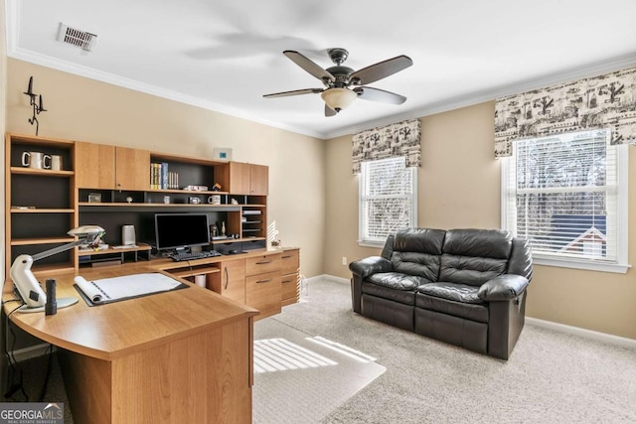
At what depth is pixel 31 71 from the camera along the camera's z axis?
267 cm

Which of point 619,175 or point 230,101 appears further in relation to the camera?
point 230,101

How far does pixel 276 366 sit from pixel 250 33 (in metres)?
2.69

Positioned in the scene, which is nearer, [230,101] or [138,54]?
[138,54]

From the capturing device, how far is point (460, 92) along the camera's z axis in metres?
3.60

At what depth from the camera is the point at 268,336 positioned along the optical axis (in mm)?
3080

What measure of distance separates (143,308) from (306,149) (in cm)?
404

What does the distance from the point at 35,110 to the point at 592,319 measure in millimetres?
5603

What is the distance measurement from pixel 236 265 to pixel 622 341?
3882 millimetres

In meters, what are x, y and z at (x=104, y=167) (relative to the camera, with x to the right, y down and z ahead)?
(-1.93, -0.41, 2.73)

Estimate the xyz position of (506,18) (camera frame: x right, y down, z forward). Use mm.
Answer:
(1361, -1400, 2182)

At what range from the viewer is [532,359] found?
2.58 metres

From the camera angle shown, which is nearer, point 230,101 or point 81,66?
point 81,66

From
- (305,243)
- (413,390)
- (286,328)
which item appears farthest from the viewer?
(305,243)

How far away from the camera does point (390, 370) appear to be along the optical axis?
2.43 metres

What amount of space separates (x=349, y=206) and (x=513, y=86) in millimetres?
2783

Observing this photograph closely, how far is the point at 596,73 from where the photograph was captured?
292 cm

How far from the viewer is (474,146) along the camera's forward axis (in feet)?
12.4

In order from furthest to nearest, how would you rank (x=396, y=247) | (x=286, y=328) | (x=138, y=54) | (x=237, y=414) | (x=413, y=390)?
(x=396, y=247), (x=286, y=328), (x=138, y=54), (x=413, y=390), (x=237, y=414)

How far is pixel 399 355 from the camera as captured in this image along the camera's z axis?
8.75ft

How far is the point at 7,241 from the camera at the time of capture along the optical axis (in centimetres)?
230

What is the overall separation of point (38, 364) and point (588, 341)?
4980mm

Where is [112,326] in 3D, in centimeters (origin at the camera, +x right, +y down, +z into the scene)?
(-90, 50, 133)
